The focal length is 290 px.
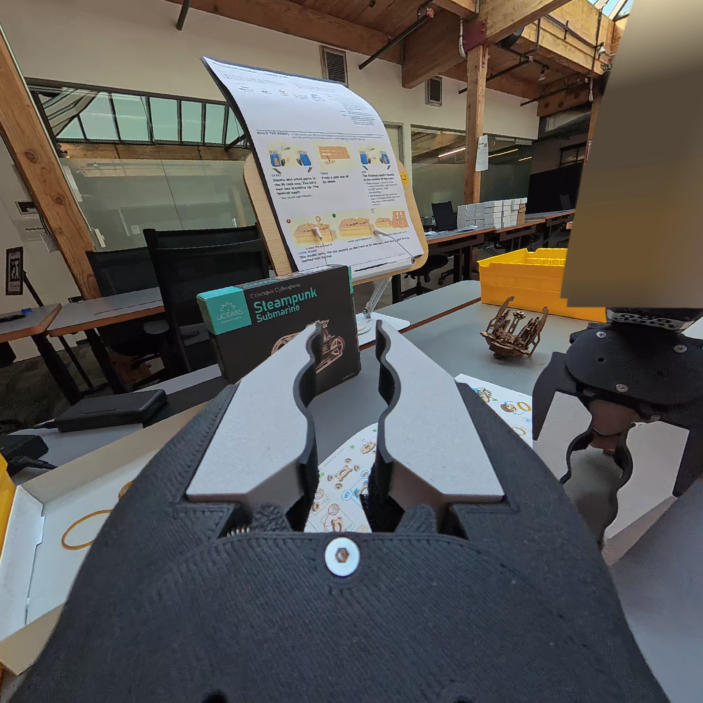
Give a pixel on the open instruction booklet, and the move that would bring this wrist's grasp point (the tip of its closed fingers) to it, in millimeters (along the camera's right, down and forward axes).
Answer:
[342,479], offset (-8, 132, 119)

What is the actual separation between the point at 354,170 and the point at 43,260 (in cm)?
435.3

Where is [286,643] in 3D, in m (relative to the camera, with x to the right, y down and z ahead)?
(-0.009, 0.041, 0.041)

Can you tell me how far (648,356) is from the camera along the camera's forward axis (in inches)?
7.78

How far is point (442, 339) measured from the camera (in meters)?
0.561

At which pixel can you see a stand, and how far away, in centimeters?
(261, 208), 45.4 centimeters

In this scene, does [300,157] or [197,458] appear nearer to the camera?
[197,458]

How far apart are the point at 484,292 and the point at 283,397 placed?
2.401 ft

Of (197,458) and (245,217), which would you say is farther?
(245,217)

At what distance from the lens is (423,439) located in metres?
0.076

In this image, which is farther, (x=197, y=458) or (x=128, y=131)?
(x=128, y=131)

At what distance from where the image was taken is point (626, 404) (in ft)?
0.656

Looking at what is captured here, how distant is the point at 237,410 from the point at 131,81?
173.04 inches

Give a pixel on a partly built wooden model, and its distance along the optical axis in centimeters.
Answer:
(511, 331), 44.5 centimeters

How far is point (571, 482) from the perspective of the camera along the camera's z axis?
25.3 centimetres

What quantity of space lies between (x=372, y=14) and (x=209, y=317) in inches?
223.49

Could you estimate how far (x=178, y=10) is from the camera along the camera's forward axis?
2.938 m

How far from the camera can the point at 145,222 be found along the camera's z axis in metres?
3.452

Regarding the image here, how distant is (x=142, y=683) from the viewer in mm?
38

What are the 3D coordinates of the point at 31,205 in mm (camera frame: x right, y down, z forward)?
(-3320, -1513, 3058)
